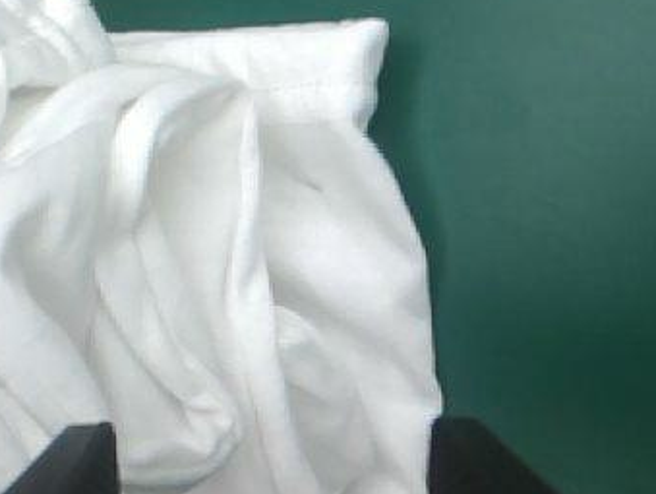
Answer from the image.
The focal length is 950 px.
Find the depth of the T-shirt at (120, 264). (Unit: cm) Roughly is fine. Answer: Looks like 18 cm.
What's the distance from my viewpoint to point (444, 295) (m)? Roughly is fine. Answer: I'd estimate 0.20 m.
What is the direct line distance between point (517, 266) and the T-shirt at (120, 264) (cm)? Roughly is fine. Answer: It's about 8 cm.
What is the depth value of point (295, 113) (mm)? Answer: Estimated at 190 mm.
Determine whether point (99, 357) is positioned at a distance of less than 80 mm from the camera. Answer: no
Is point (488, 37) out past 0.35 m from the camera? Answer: no
